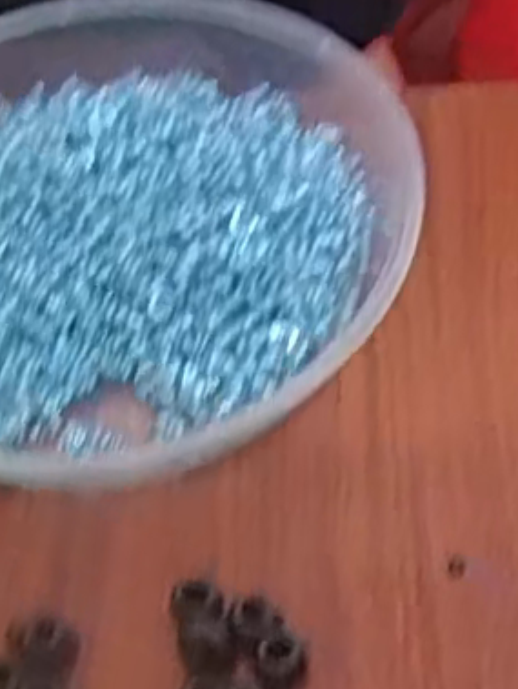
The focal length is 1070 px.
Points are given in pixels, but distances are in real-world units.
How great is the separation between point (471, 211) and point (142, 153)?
125 millimetres

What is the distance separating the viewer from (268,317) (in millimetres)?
359

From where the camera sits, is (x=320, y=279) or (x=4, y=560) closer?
(x=4, y=560)

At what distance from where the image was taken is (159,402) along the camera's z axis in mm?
353

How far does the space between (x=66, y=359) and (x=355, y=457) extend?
102 mm

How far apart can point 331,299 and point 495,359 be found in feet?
0.193

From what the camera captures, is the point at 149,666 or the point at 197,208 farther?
the point at 197,208

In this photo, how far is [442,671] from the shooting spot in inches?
11.90

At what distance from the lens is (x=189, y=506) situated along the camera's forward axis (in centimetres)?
33.3

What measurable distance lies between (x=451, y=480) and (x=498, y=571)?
0.104ft

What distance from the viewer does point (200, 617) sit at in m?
0.307

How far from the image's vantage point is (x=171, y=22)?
44.1 cm

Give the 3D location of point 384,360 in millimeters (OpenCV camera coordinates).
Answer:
(42, 6, 368)

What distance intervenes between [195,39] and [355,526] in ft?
0.731

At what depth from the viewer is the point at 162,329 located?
1.186ft

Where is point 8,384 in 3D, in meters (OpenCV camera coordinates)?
(-0.086, 0.014, 0.357)

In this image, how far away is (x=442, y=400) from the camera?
0.358 metres

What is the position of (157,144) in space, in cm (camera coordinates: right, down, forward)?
(-3.6, -7.0, 37.2)

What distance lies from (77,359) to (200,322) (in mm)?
44

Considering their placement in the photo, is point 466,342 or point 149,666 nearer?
point 149,666

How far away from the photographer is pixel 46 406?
35.6 centimetres
